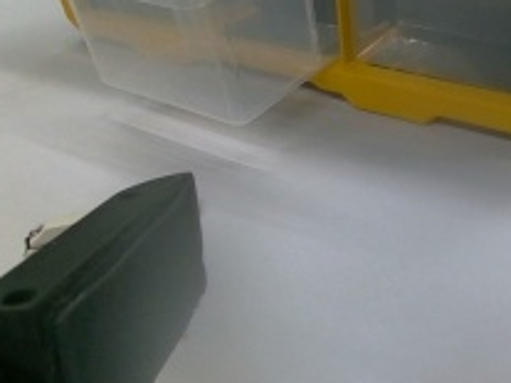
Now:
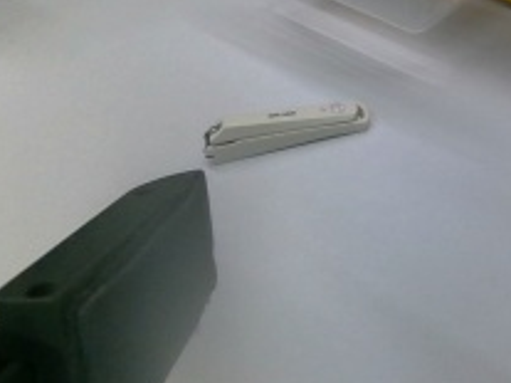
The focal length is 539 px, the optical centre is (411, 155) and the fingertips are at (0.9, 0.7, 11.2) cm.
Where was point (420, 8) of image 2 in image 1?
[242, 102]
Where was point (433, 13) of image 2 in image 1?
[256, 106]
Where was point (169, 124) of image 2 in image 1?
out of view
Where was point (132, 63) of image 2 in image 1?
out of view
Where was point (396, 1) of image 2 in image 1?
[220, 98]
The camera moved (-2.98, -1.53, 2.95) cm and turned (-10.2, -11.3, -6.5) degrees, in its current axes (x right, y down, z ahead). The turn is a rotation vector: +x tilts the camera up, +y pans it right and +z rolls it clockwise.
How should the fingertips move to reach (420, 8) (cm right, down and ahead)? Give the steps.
Same point in image 1: (242, 102)
Lens distortion: small
With the camera's turn undone = (242, 102) rotated by (10.2, 11.3, 6.5) degrees = (362, -7)
Parallax in x = 362 − 420 = -58 px
Pixels from centre = 362 − 411 = -49 px
Depth = (focal length × move right − pixels from centre × move ahead) / parallax = (539 × (-2.98) − (-49) × 2.95) / (-58) = (-1606.22 − (-144.55)) / (-58) = -1461.67 / (-58) = 25.2 cm
Right of the camera = (x − centre x) × depth / focal length = (420 − 411) × 25.2 / 539 = 0.4 cm
Down from the camera = (y − centre y) × depth / focal length = (8 − 155) × 25.2 / 539 = -6.9 cm
Offset = (right, down, depth) − fingertips = (0.4, -6.9, 25.2) − (0.9, 0.7, 11.2) = (-0.5, -7.6, 14.0) cm
Between the fingers? no
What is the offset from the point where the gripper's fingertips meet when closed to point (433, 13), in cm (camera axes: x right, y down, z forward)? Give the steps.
Same point in image 1: (256, 106)
Lens distortion: small
With the camera's turn undone = (256, 106) rotated by (10.2, 11.3, 6.5) degrees = (375, -1)
Parallax in x = 375 − 433 = -58 px
Pixels from centre = 375 − 411 = -36 px
Depth = (focal length × move right − pixels from centre × move ahead) / parallax = (539 × (-2.98) − (-36) × 2.95) / (-58) = (-1606.22 − (-106.2)) / (-58) = -1500.02 / (-58) = 25.9 cm
Right of the camera = (x − centre x) × depth / focal length = (433 − 411) × 25.9 / 539 = 1.1 cm
Down from the camera = (y − centre y) × depth / focal length = (13 − 155) × 25.9 / 539 = -6.8 cm
Offset = (right, down, depth) − fingertips = (1.1, -6.8, 25.9) − (0.9, 0.7, 11.2) = (0.2, -7.5, 14.7) cm
Between the fingers? no
